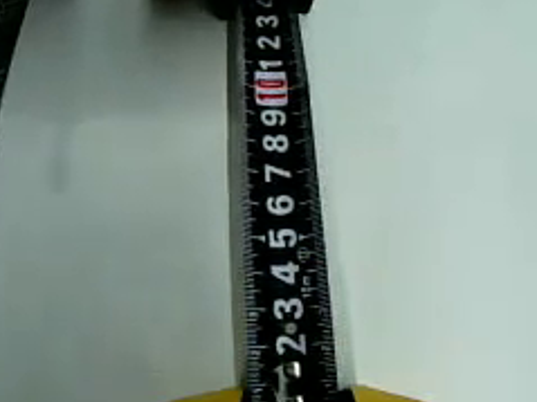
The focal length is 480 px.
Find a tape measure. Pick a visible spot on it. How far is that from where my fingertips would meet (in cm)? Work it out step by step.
Where the fingertips would meet: at (310, 368), depth ≈ 12.5 cm
Tape measure: at (288, 344), depth ≈ 11.0 cm
Ahead = object depth − fingertip depth = 11.0 − 12.5 = -1.5 cm
Right of the fingertips ≈ -0.6 cm
Down from the fingertips ≈ -1.4 cm
Total distance = √(ahead² + right² + down²) = √((-1.5)² + (-0.6)² + (-1.4)²) = 2.1 cm
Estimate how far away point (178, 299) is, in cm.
13.4
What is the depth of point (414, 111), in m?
0.159
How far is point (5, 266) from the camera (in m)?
0.137
